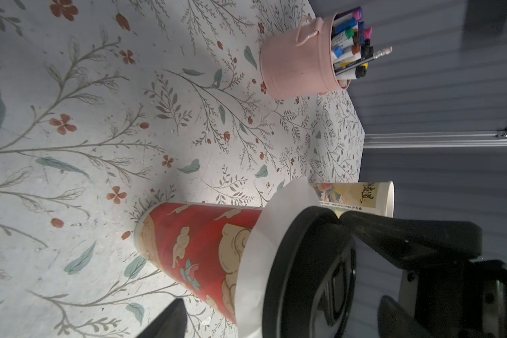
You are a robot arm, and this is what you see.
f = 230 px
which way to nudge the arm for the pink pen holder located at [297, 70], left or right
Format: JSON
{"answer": "right"}
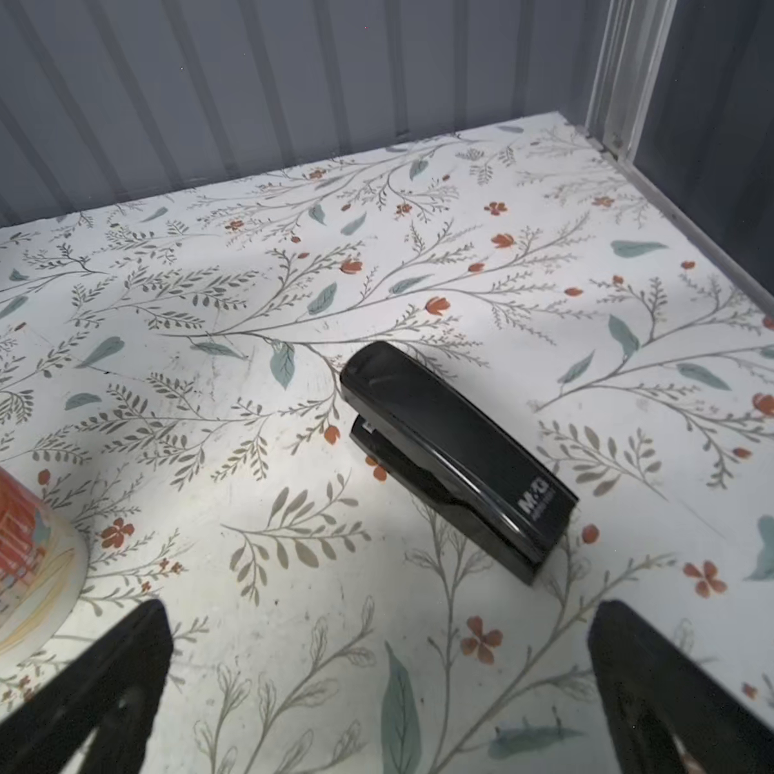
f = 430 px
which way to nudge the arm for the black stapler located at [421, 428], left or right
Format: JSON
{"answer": "right"}
